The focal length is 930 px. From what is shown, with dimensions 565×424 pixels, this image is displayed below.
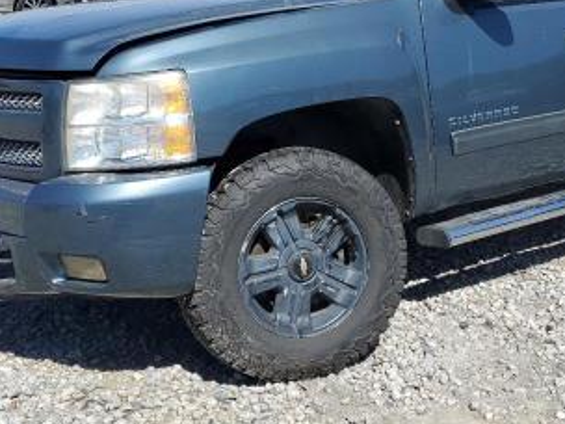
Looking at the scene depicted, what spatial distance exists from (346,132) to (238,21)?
73 cm

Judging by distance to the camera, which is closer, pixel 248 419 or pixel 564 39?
pixel 248 419

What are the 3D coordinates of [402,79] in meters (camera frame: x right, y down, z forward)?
(0.47, -0.52, 3.57)

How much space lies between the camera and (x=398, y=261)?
11.9ft

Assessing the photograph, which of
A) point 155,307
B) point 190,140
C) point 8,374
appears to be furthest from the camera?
point 155,307

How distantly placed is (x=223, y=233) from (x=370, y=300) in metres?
0.69

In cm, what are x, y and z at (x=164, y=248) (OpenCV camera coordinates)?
(-39, 12, 317)

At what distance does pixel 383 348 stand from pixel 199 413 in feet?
2.85

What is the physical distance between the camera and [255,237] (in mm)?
3444

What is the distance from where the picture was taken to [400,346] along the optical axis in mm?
3892

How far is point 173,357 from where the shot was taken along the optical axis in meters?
3.87

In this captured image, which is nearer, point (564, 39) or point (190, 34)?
point (190, 34)

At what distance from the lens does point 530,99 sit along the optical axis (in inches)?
156

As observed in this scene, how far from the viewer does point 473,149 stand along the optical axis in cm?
384

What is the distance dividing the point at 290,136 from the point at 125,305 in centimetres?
125

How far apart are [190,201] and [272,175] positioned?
330mm

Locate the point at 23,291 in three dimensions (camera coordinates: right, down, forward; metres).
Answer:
(-0.89, 0.27, 3.35)

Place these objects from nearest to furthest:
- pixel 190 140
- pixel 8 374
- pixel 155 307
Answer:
pixel 190 140 → pixel 8 374 → pixel 155 307

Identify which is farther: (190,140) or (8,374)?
(8,374)

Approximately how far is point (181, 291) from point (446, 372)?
1.13m

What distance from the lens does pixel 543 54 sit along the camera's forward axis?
3974 mm

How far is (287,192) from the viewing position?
3369 millimetres

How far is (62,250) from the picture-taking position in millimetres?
3183
